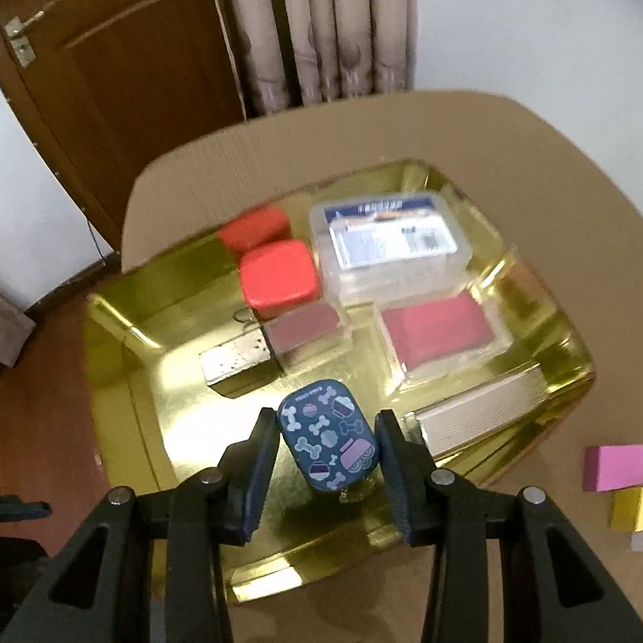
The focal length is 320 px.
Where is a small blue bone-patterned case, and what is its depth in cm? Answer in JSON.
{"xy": [327, 436], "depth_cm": 10.8}
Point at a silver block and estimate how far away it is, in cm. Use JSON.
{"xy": [240, 362], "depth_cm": 16.2}
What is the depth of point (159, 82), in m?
0.521
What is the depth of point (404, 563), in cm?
12.9
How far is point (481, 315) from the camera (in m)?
0.181
